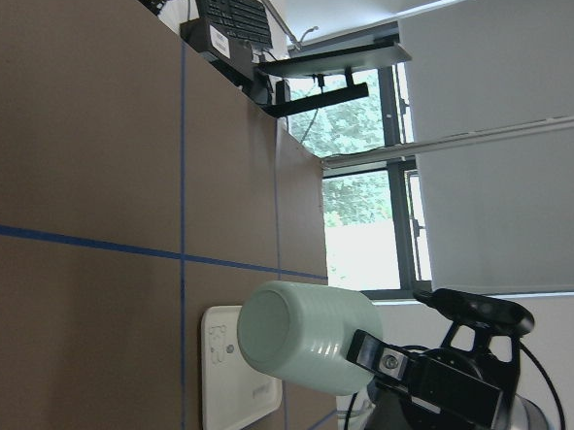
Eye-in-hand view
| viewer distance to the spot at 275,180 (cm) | 122.3 |
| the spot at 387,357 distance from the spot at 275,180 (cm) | 88.1 |
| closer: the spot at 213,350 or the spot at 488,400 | spot at 488,400 |
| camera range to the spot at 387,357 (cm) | 37.5 |
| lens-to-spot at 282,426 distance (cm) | 104.8 |
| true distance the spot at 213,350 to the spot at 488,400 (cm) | 59.3 |
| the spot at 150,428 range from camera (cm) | 67.9 |
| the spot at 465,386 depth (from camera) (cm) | 34.1 |
